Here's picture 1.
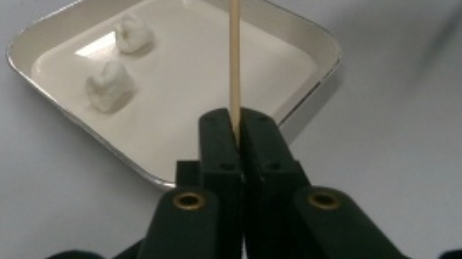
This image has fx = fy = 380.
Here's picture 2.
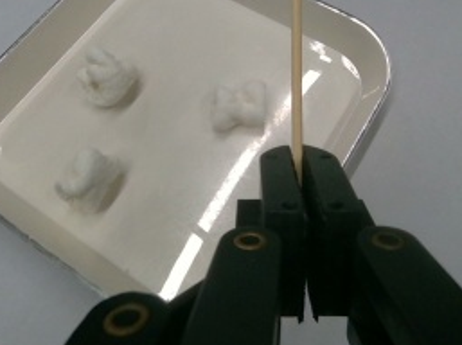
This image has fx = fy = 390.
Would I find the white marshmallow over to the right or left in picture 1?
left
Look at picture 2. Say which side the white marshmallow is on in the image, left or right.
left
